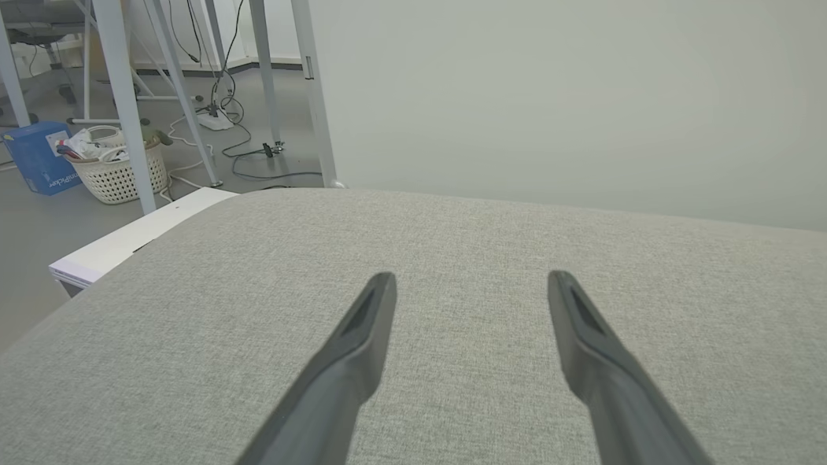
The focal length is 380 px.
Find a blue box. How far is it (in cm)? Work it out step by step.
Pixel: (49, 173)
Opposite edges: (32, 124), (57, 192)
Apparent size = √((57 − 32)² + (192 − 124)²) = 72 px
True size ≈ 21.0 cm
Distance from the camera = focal length × true size / apparent size = 380 × 21.0 / 72 = 110.8 cm
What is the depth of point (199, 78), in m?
2.366
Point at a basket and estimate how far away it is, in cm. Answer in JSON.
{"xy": [108, 177], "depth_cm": 107.7}
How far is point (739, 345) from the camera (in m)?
0.239
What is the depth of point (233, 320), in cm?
25.5
